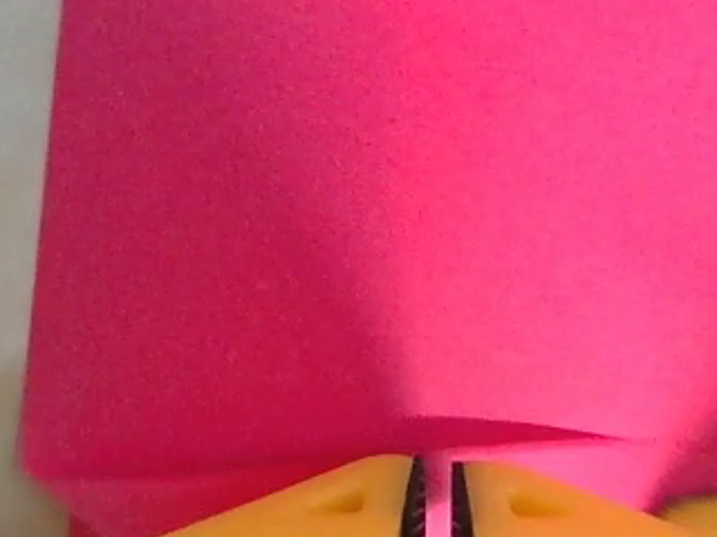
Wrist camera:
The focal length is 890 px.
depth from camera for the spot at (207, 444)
9.1 cm
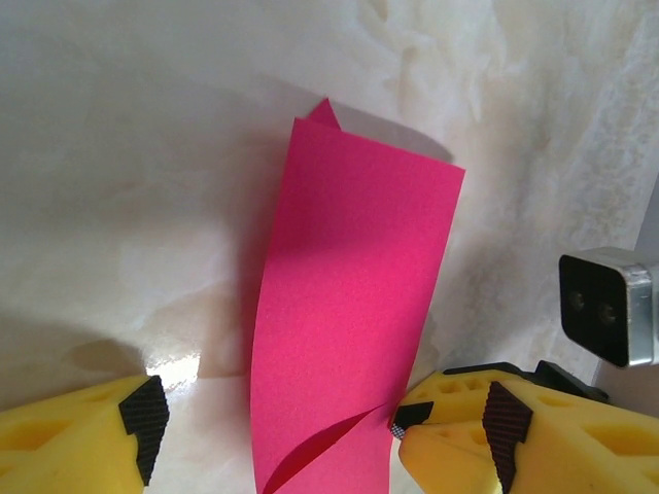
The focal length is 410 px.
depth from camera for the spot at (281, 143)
10.5 cm
